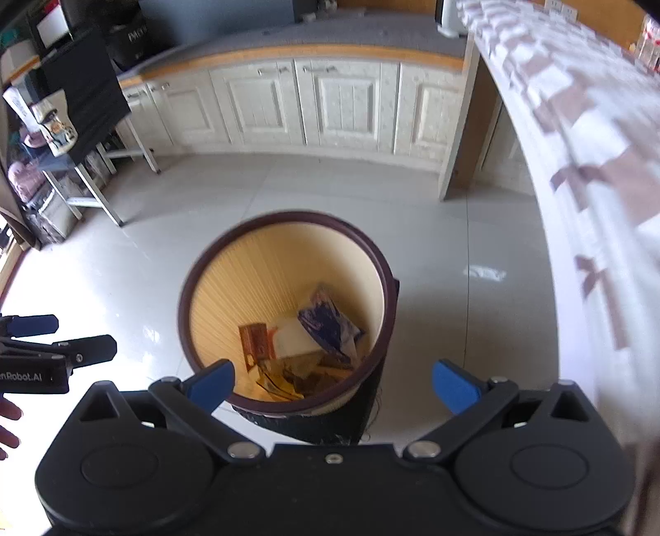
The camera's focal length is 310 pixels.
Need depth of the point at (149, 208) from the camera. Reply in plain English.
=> The distance between the lens and the point at (149, 208) is 113.7 cm.
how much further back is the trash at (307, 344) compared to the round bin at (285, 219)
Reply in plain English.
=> The additional distance from the camera to the trash at (307, 344), beyond the round bin at (285, 219), is 10.5 cm.
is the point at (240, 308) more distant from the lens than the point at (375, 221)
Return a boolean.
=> false
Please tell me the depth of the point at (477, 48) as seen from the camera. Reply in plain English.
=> The z-distance from the camera to the point at (477, 48) is 53.2 cm.
